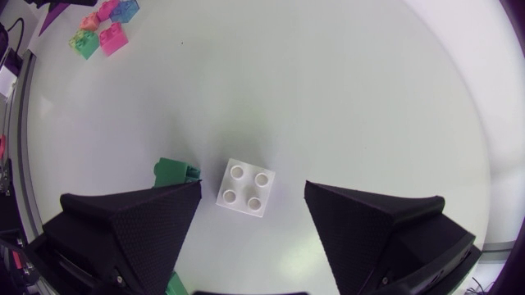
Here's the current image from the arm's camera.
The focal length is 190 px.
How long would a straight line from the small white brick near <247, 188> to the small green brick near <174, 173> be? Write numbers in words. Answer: Five centimetres
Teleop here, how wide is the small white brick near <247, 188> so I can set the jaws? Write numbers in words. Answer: Three centimetres
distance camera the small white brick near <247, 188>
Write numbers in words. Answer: Twelve centimetres
